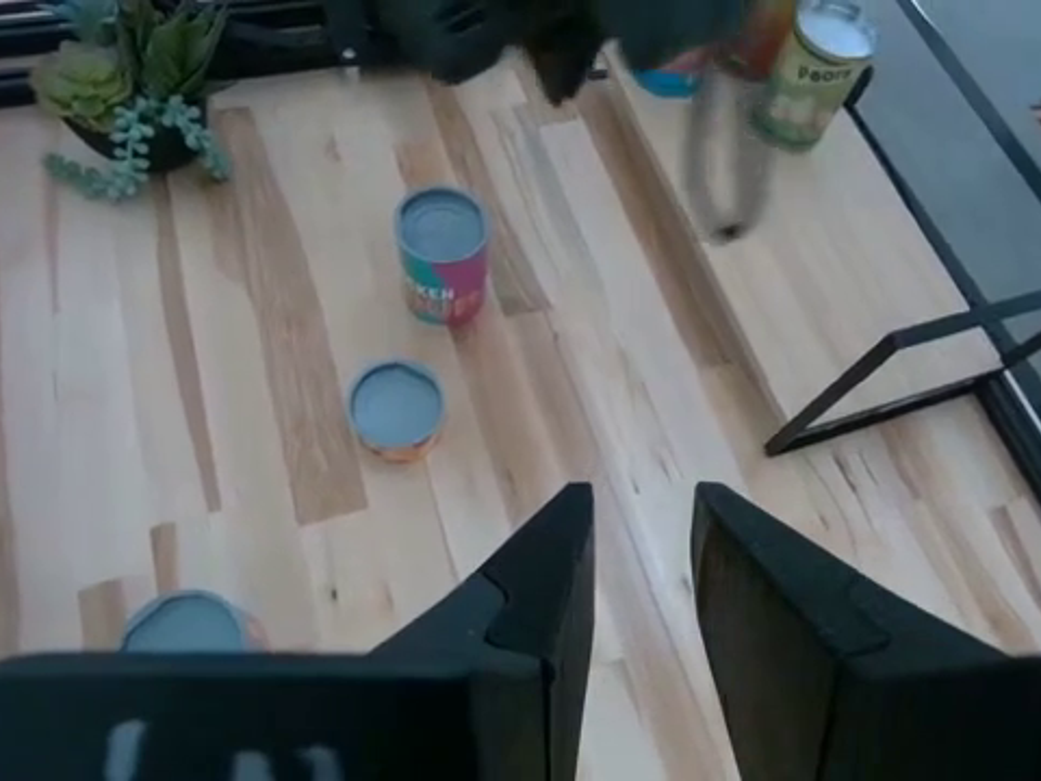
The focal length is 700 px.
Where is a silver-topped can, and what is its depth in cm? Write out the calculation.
Position in the image: (827, 50)
Edges: (779, 57), (852, 90)
Apparent span = sqrt((852 - 779)**2 + (90 - 57)**2) = 80 px
Real span ~ 6.3 cm
Depth = focal length * real span / apparent span = 700 * 6.3 / 80 = 55.1 cm
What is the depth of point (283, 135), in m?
0.596
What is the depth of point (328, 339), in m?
0.523
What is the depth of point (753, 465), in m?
0.533
